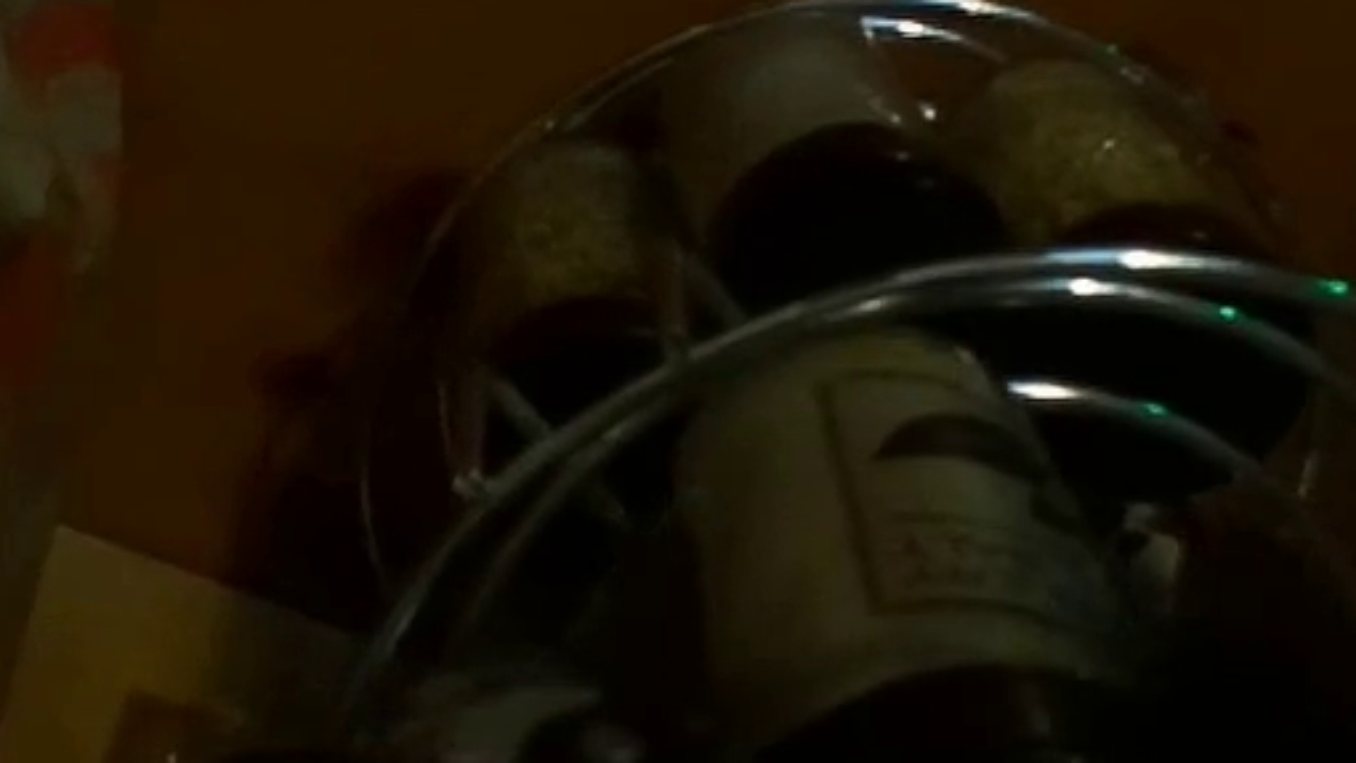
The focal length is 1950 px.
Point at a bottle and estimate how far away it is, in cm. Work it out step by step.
Position in the image: (825, 195)
Edges: (679, 188), (926, 124)
Apparent span = √((926 - 679)² + (188 - 124)²) = 255 px
Physical span ≈ 4.2 cm
Depth = focal length × physical span / apparent span = 1950 × 4.2 / 255 = 32.1 cm
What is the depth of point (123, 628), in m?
0.395
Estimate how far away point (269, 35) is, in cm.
36.6
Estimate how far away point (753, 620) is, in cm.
17.7
